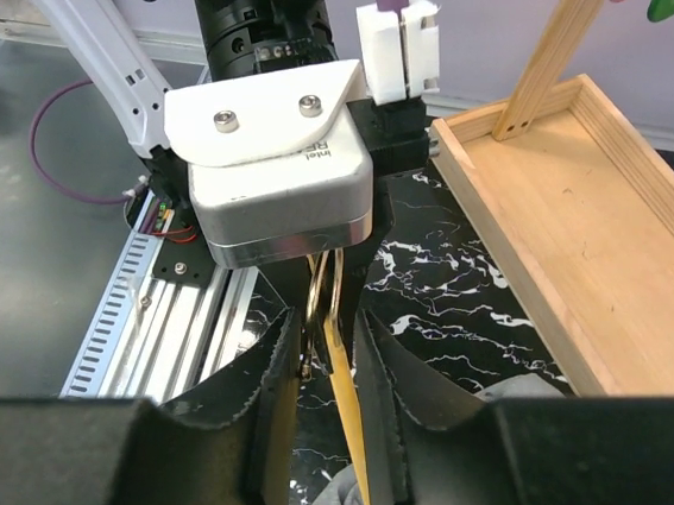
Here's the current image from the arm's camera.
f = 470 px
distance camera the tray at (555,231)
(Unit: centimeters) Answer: 57.6
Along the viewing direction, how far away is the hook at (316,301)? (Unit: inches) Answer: 8.2
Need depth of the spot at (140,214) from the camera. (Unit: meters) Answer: 0.592
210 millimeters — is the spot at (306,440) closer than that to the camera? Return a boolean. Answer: False
